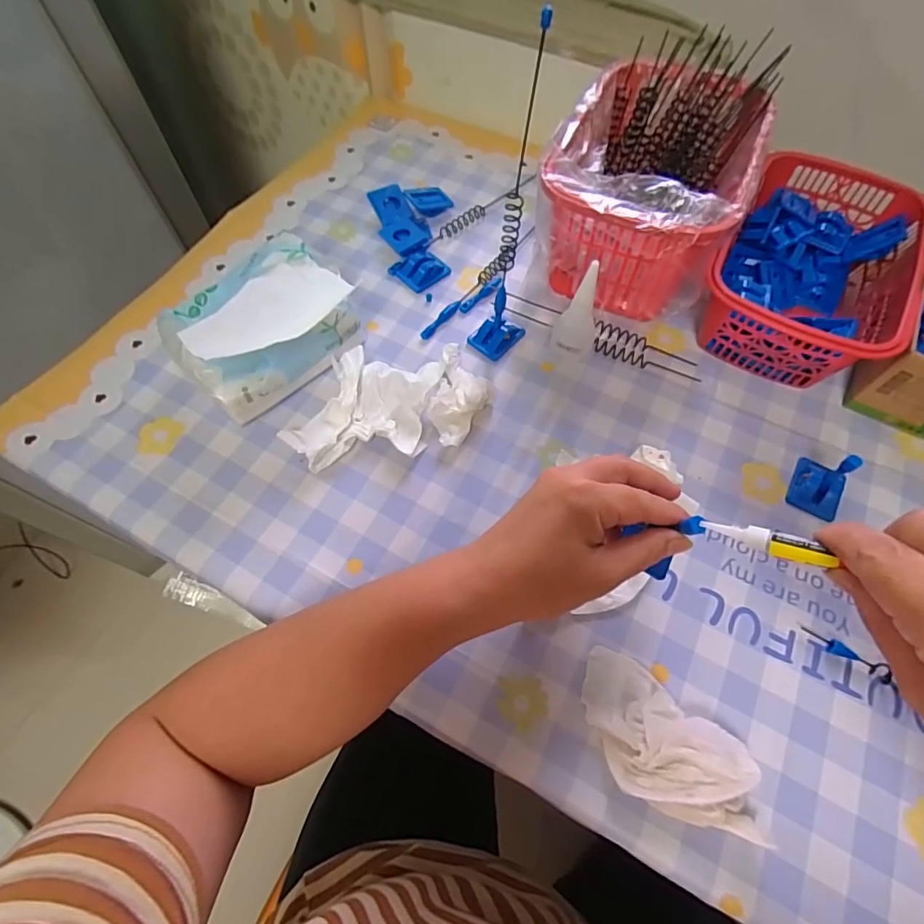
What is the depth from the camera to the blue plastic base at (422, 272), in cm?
47.5
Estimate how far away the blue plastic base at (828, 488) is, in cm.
35.8
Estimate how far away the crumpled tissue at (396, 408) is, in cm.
39.2
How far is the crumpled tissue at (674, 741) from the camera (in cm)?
29.0
